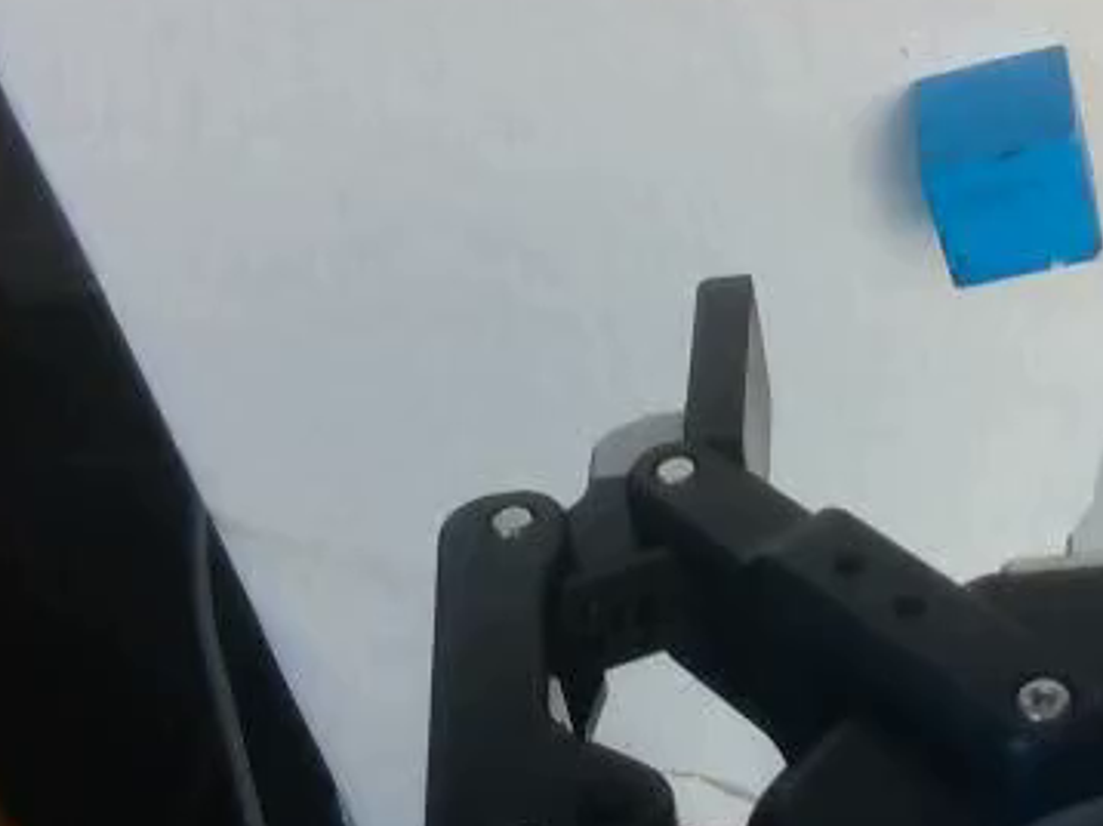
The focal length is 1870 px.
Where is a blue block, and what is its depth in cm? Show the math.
Location: (1002, 158)
Edge pixels: (982, 66), (1028, 274)
Span in pixels = √((1028 − 982)² + (274 − 66)²) = 213 px
Actual span ≈ 6.7 cm
Distance = focal length × actual span / span in pixels = 1870 × 6.7 / 213 = 58.8 cm
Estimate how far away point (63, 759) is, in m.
1.471
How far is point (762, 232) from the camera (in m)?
0.650
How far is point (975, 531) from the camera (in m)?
0.752
